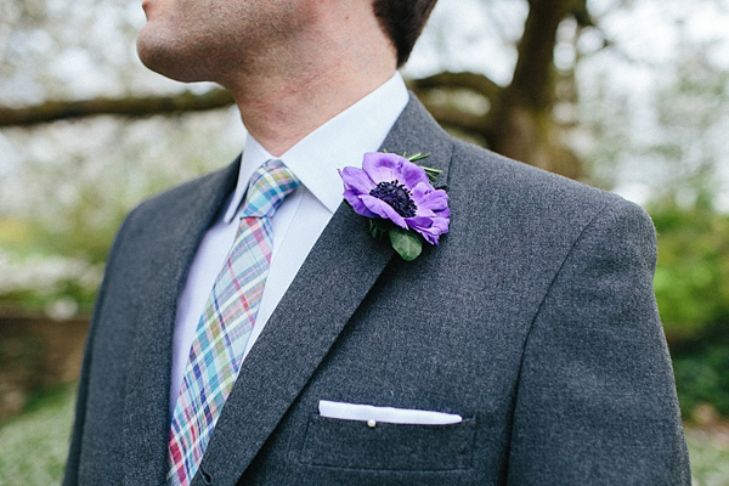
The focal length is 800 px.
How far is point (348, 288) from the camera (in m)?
0.50
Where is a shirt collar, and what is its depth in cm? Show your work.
Pixel: (331, 145)
Endpoints: (226, 210), (408, 99)
Span in pixels = √((408 − 226)² + (210 − 99)²) = 213 px
Real span ≈ 15.5 cm
Depth = focal length × real span / span in pixels = 800 × 15.5 / 213 = 58.2 cm
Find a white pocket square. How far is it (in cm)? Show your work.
Pixel: (384, 414)
Endpoints: (318, 407), (462, 419)
Span in pixels = √((462 − 318)² + (419 − 407)²) = 144 px
Real span ≈ 8.6 cm
Depth = focal length × real span / span in pixels = 800 × 8.6 / 144 = 47.8 cm
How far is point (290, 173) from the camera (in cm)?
57.4
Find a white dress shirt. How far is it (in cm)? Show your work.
Pixel: (292, 210)
Endpoints: (170, 412), (399, 74)
Span in pixels = √((399 − 170)² + (412 − 74)²) = 408 px
Real span ≈ 29.4 cm
Depth = focal length × real span / span in pixels = 800 × 29.4 / 408 = 57.6 cm
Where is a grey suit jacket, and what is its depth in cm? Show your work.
Pixel: (405, 342)
Endpoints: (84, 361), (657, 327)
Span in pixels = √((657 − 84)² + (361 − 327)²) = 574 px
Real span ≈ 35.2 cm
Depth = focal length × real span / span in pixels = 800 × 35.2 / 574 = 49.1 cm
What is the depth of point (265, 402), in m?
0.48
